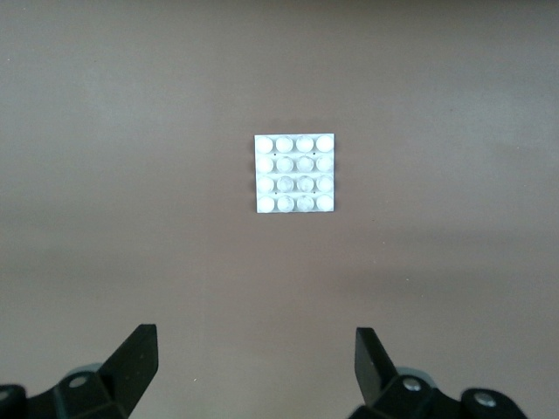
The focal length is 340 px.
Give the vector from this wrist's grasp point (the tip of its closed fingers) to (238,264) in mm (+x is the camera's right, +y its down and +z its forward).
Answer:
(-65, 32, 423)

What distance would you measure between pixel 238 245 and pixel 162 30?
0.366 m

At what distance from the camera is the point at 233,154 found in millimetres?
556

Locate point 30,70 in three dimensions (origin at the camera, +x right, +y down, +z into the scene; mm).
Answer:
(-404, -226, 537)

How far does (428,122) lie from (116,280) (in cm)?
59.4

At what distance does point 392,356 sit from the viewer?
61.1 centimetres

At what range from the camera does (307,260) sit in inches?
22.99

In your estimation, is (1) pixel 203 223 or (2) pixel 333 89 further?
(1) pixel 203 223

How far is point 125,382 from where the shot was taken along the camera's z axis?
0.119 meters

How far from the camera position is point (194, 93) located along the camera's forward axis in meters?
0.541

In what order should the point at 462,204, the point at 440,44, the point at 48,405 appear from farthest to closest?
the point at 462,204 > the point at 440,44 > the point at 48,405

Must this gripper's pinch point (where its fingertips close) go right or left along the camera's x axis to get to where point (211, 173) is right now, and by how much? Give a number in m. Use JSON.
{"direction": "left", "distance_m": 0.105}

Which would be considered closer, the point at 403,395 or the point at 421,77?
the point at 403,395

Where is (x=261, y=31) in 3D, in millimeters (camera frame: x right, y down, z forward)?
(-31, -279, 524)

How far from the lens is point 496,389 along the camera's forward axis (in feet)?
2.030

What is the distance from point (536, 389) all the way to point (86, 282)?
2.755 ft

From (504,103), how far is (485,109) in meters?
0.031

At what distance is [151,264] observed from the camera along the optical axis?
0.588 m

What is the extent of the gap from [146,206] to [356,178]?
0.357 metres

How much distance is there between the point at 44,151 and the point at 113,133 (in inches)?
4.75

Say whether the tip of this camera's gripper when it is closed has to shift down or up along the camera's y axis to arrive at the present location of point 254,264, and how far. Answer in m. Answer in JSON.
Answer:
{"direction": "down", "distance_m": 0.034}

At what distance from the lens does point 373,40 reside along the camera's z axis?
524mm

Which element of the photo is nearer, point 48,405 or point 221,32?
point 48,405

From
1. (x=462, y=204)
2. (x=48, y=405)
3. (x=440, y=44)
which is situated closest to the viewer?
(x=48, y=405)

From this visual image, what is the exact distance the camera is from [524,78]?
1.740 ft

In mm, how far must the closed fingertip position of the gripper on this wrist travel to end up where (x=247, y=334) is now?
476

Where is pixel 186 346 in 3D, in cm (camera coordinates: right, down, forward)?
(-17.4, 24.8, 61.3)
